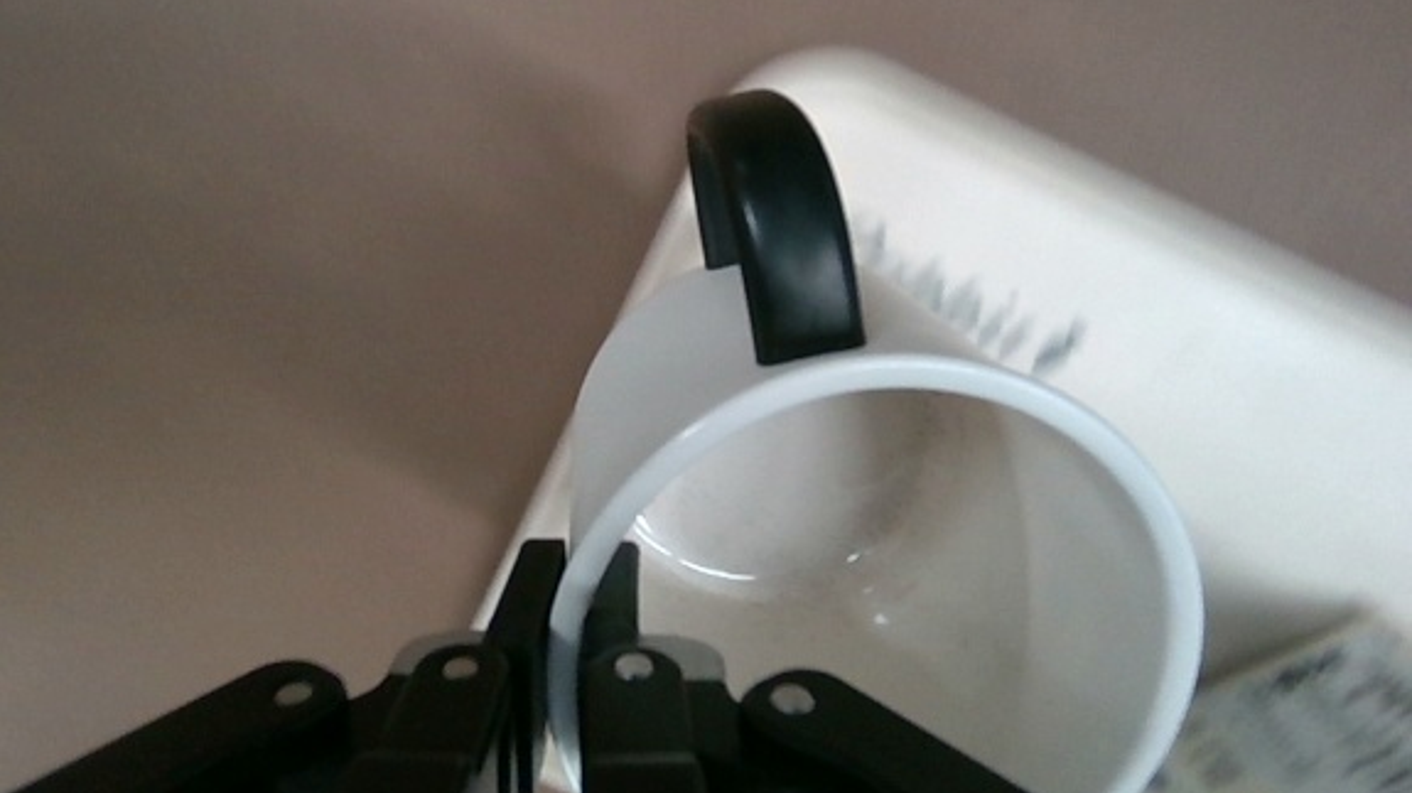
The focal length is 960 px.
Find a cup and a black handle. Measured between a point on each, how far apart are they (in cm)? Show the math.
Cup: pixel (853, 499), depth: about 20.3 cm
Black handle: pixel (769, 212), depth: about 12.9 cm
Difference in the image plane: about 6.4 cm
Depth difference = 20.3 - 12.9 = 7.4 cm
Total distance = sqrt(difference in the image plane^2 + depth difference^2) = sqrt(6.4^2 + 7.4^2) = 9.8 cm
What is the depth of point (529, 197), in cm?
26.0
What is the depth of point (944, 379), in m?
0.125
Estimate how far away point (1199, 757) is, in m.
0.245
